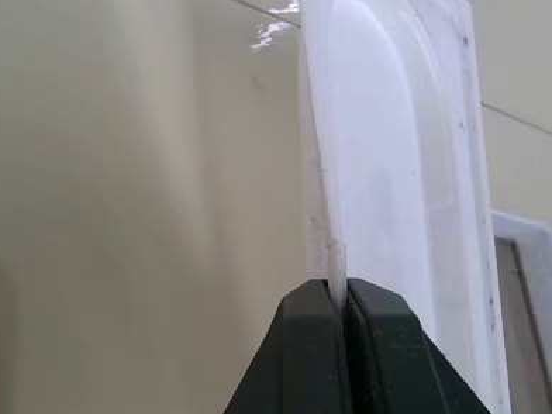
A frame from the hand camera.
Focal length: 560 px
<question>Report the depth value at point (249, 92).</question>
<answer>22.4 centimeters</answer>
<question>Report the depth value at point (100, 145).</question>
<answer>17.6 centimeters</answer>
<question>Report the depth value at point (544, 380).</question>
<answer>25.9 centimeters</answer>
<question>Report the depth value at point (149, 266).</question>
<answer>16.7 centimeters</answer>
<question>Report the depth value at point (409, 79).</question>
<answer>17.8 centimeters</answer>
